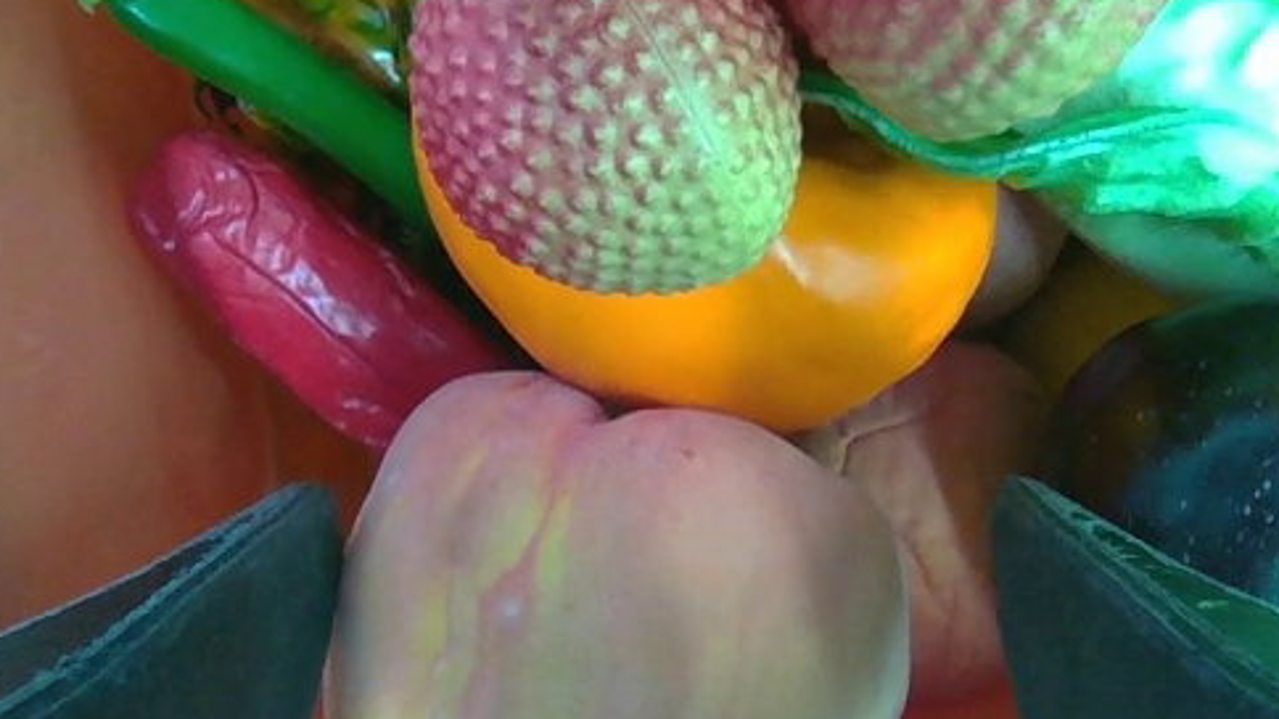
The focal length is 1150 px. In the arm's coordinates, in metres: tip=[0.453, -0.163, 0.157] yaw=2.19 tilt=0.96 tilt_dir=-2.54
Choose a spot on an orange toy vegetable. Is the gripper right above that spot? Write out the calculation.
Orange toy vegetable: at (770, 347)
Going straight down, the gripper lands at: (661, 508)
Gap right in the picture ~ 0.013 m
Gap up in the picture ~ 0.019 m
Picture right, in the arm's axes = (cos(yaw), sin(yaw)) = (cos(2.19), sin(2.19)) = (-0.580, 0.814)
Picture up, in the arm's axes = (-sin(yaw), cos(yaw)) = (-0.814, -0.580)
Move = gap right * picture right + gap up * picture up = 0.013 * (-0.580, 0.814) + 0.019 * (-0.814, -0.580) = (-0.023, 0.000) m
New position = tip + move = (0.453, -0.163) + (-0.023, 0.000) = (0.430, -0.163) m
Length of the move = sqrt((-0.023)**2 + 0.000**2) = 0.023 m
Lined up (within 0.02 m)? 0.023 >= 0.02, so no
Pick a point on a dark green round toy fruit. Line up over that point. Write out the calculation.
Dark green round toy fruit: at (1261, 434)
Going straight down, the gripper lands at: (661, 508)
Gap right in the picture ~ 0.078 m
Gap up in the picture ~ 0.008 m
Picture right, in the arm's axes = (cos(yaw), sin(yaw)) = (cos(2.19), sin(2.19)) = (-0.580, 0.814)
Picture up, in the arm's axes = (-sin(yaw), cos(yaw)) = (-0.814, -0.580)
Move = gap right * picture right + gap up * picture up = 0.078 * (-0.580, 0.814) + 0.008 * (-0.814, -0.580) = (-0.052, 0.059) m
New position = tip + move = (0.453, -0.163) + (-0.052, 0.059) = (0.401, -0.104) m
Length of the move = sqrt((-0.052)**2 + 0.059**2) = 0.079 m
Lined up to begin with (within 0.02 m)? 0.079 >= 0.02, so no
